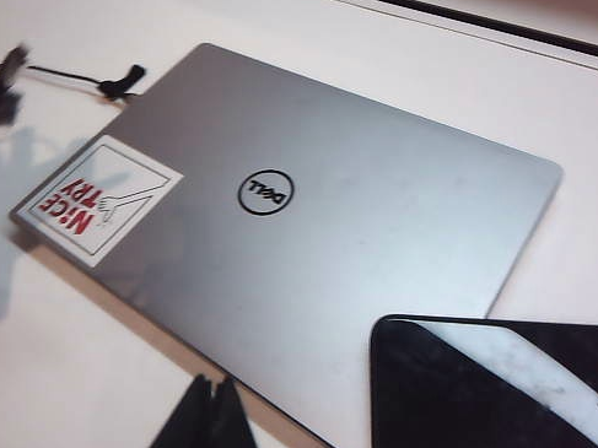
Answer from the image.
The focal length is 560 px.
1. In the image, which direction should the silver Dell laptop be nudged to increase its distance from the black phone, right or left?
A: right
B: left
B: left
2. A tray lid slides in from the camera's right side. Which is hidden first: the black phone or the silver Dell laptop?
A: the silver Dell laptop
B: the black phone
B: the black phone
